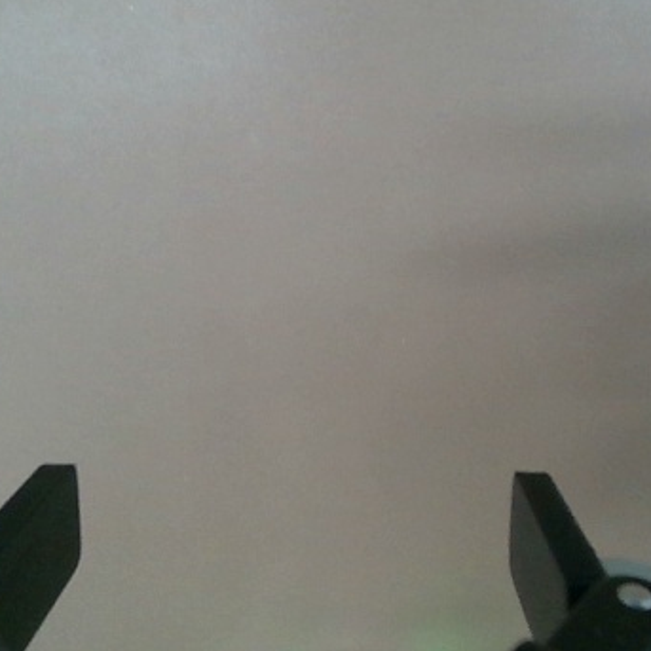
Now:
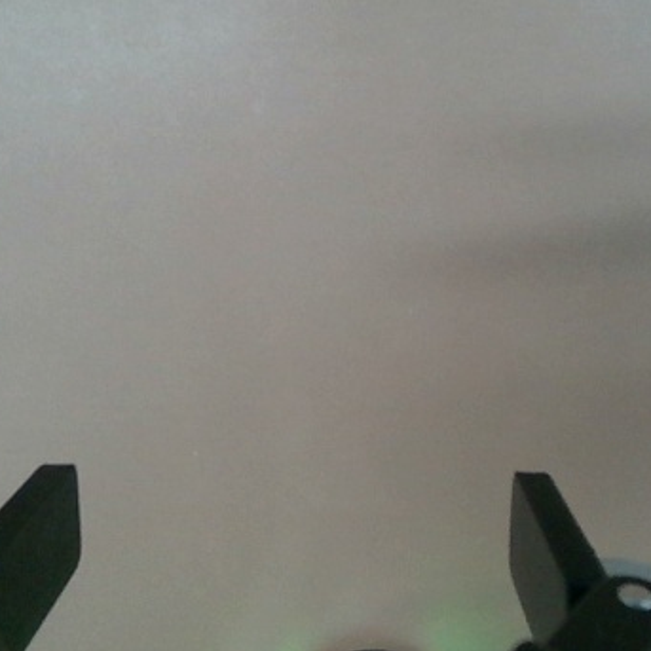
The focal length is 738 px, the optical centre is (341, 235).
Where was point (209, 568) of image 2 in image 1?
[199, 589]
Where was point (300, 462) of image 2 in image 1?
[291, 486]
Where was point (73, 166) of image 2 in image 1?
[68, 189]
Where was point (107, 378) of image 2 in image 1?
[99, 400]
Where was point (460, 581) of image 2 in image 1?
[448, 606]
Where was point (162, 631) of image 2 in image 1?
[150, 650]
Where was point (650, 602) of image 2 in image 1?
on the gripper
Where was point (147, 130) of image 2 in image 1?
[142, 155]
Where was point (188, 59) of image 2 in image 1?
[185, 86]
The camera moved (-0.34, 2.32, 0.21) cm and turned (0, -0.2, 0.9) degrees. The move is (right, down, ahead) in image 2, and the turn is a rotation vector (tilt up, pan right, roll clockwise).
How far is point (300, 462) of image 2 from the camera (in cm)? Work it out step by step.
Same point in image 1: (291, 486)
Lens distortion: small
Without the rotation = (291, 486) rotated by (0, 0.2, -0.9) degrees = (298, 487)
Disparity in y = 487 - 462 = 25 px
Pixels from centre = 487 - 235 = 252 px
Depth = (focal length * move down - pixels from centre * move ahead) / disparity = (738 * 2.32 - 252 * 0.21) / 25 = (1712.16 - 52.92) / 25 = 1659.24 / 25 = 66.4 cm
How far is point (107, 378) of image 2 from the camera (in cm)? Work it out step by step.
Same point in image 1: (99, 400)
Lens distortion: small
Without the rotation = (99, 400) rotated by (0, 0.2, -0.9) degrees = (104, 404)
Disparity in y = 404 - 378 = 26 px
Pixels from centre = 404 - 235 = 169 px
Depth = (focal length * move down - pixels from centre * move ahead) / disparity = (738 * 2.32 - 169 * 0.21) / 26 = (1712.16 - 35.49) / 26 = 1676.67 / 26 = 64.5 cm
